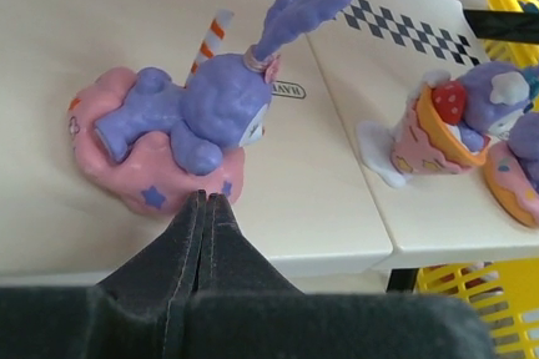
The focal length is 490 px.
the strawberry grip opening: 1.2 cm
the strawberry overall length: 1.8 cm
